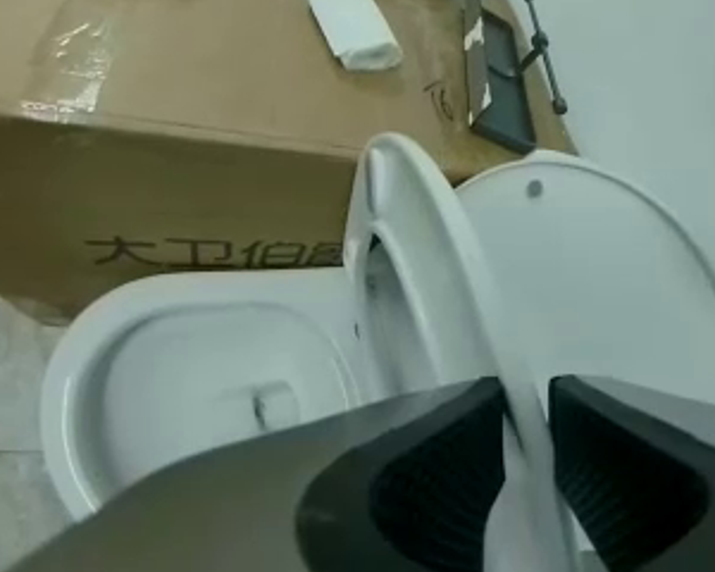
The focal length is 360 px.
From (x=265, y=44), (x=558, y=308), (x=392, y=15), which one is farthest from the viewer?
(x=392, y=15)

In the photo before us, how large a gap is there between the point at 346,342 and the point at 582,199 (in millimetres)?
385

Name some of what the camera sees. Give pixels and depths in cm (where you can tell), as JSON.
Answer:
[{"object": "white ceramic bowl", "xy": [187, 372]}, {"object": "white oval lid", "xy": [625, 277], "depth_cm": 20.4}, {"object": "brown cardboard box", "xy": [115, 148]}, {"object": "white plastic toilet seat", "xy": [434, 268]}]

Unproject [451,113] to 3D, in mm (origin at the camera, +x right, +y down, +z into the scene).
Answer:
(95, -194, 369)

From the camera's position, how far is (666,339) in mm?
181

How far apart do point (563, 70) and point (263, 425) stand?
0.801m

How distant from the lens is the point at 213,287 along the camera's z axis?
1.596 feet

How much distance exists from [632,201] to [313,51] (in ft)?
1.048

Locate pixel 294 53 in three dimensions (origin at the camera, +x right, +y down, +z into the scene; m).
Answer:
(-0.073, -0.206, 0.309)

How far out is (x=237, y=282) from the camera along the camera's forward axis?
497 millimetres

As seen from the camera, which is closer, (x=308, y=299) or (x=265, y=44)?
(x=265, y=44)

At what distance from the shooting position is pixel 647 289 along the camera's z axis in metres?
0.191

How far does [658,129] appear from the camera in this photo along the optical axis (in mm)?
318

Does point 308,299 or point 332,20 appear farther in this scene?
point 308,299

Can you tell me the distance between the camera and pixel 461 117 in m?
0.373

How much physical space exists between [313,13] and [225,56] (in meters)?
0.125

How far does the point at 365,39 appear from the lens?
0.310 m

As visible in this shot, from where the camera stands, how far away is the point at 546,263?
0.263 m
